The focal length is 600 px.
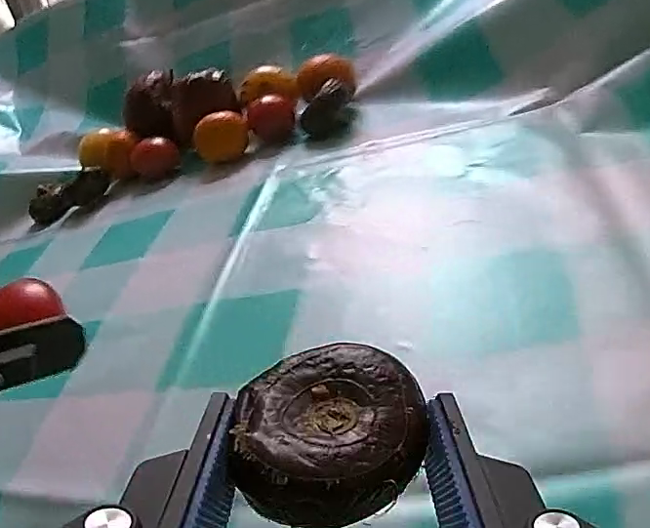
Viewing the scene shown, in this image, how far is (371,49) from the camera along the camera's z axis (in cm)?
46.8

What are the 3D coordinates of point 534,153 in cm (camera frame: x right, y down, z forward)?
(10.8, -5.7, 29.4)

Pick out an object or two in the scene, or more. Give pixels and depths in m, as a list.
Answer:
- tomato (21, 304): 0.184 m

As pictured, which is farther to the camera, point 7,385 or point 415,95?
point 415,95

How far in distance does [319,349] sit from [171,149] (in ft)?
1.169

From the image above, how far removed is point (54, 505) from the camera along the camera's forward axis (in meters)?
0.200

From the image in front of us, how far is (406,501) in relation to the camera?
16.1 cm

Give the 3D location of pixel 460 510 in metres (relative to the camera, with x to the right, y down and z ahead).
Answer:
(0.021, 0.038, 0.085)

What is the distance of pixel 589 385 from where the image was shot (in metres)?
0.171

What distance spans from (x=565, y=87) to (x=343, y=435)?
0.290 m

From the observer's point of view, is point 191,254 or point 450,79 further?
point 450,79

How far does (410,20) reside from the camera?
46.2cm

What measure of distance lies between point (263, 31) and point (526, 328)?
15.83 inches

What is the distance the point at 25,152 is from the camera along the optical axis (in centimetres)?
53.1

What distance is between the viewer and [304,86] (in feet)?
1.413

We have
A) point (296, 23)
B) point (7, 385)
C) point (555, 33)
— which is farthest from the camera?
point (296, 23)

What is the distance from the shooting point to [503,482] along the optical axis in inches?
3.45

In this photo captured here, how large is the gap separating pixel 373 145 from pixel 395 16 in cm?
16.9
